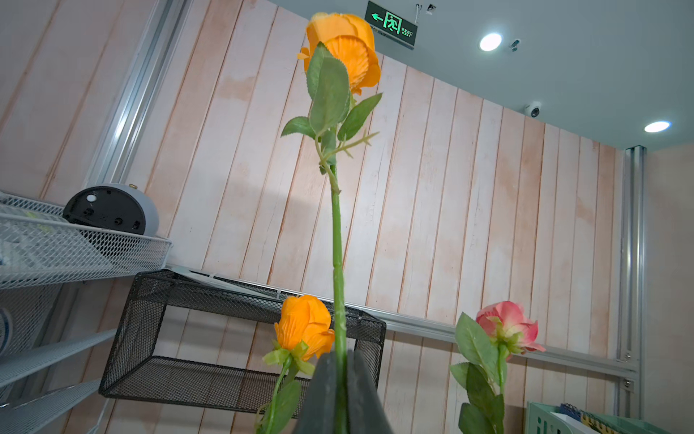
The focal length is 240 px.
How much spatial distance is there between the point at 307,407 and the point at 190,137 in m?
0.524

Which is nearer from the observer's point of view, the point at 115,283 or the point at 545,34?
the point at 115,283

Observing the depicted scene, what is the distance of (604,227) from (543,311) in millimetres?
310

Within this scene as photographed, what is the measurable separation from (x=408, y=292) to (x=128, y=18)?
0.724m

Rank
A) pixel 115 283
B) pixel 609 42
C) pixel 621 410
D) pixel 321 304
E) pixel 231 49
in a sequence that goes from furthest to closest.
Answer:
pixel 609 42
pixel 621 410
pixel 231 49
pixel 115 283
pixel 321 304

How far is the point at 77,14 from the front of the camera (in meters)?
0.415

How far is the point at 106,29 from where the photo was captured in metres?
0.424

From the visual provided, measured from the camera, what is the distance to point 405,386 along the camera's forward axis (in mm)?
499

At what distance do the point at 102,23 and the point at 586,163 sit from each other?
1.157 meters

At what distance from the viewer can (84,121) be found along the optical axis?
38.9cm

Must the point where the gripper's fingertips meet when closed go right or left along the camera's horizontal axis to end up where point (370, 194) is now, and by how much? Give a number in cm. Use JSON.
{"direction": "right", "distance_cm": 6.5}

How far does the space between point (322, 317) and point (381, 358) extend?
5.07 inches

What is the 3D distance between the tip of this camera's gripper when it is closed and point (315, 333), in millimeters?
181

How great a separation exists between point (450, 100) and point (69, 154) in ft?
2.522

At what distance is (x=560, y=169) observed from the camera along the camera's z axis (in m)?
0.666

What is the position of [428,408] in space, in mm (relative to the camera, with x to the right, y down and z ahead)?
(181, 361, 503)

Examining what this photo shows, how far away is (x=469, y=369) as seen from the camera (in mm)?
316

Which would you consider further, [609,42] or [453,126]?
[609,42]

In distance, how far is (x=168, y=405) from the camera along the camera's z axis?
0.403 meters

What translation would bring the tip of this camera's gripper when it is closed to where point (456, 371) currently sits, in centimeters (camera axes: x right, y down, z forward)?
(15.5, 13.7, 23.0)

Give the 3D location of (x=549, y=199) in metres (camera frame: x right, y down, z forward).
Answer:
(0.556, -0.055, 0.645)

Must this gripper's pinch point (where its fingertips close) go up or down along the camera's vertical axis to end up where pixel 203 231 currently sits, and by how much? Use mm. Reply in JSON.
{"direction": "up", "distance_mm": 33}

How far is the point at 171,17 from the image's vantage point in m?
0.459

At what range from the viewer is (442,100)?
620 mm

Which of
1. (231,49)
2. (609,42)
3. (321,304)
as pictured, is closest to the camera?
(321,304)

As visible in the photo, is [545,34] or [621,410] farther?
[545,34]

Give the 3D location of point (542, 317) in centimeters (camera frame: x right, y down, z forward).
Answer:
(49.2, 21.8, 59.2)
